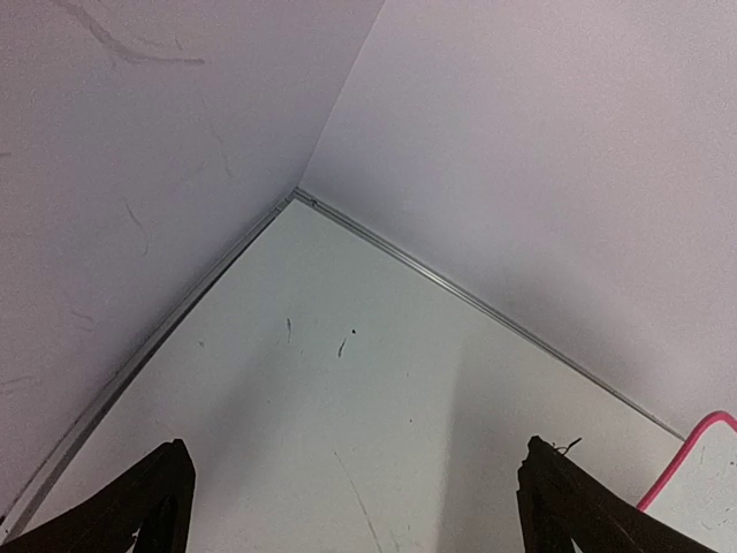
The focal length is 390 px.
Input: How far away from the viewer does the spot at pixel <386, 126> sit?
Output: It's roughly 51.3 cm from the lens.
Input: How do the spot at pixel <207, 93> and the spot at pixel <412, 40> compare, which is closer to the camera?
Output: It looks like the spot at pixel <207, 93> is nearer.
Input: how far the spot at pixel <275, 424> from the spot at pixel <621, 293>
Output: roughly 52.7 cm
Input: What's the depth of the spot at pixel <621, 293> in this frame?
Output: 51.6 cm from the camera.
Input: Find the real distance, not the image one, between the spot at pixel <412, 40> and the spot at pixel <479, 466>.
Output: Looks like 51.3 cm.
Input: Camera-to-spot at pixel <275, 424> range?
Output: The depth is 33.3 cm.
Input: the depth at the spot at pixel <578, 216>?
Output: It's roughly 48.2 cm from the lens.
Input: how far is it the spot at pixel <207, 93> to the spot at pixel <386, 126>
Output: approx 32.4 cm
